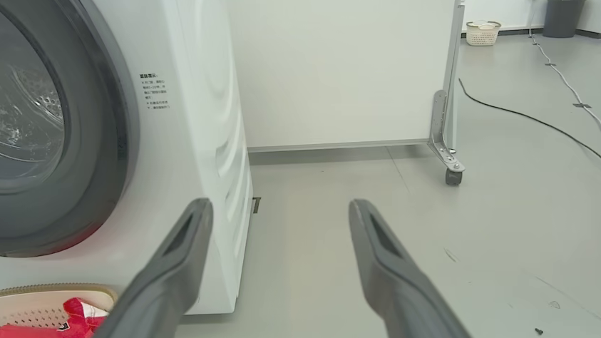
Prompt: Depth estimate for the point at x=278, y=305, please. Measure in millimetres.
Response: 637 millimetres

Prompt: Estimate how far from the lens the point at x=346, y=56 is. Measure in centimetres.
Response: 92 centimetres

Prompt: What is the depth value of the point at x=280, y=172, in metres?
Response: 1.10 metres

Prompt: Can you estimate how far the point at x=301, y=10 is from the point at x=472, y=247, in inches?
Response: 26 inches

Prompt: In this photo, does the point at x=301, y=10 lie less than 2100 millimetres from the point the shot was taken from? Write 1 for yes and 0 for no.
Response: 1

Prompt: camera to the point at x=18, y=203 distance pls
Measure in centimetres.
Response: 43 centimetres

